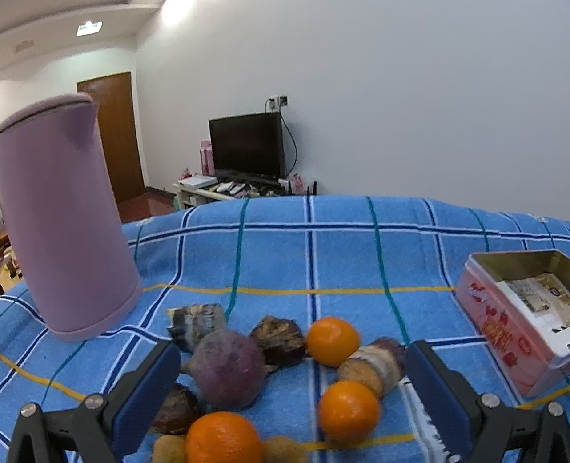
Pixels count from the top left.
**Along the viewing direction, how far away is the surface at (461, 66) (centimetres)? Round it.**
About 87 cm.

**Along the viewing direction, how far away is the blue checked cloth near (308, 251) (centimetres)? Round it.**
About 30 cm.

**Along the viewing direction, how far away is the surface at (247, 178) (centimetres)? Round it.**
About 193 cm.

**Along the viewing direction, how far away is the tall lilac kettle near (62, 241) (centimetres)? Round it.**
About 18 cm.

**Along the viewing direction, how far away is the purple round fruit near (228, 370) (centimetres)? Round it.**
About 14 cm.

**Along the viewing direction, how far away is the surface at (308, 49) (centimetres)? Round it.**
About 140 cm.

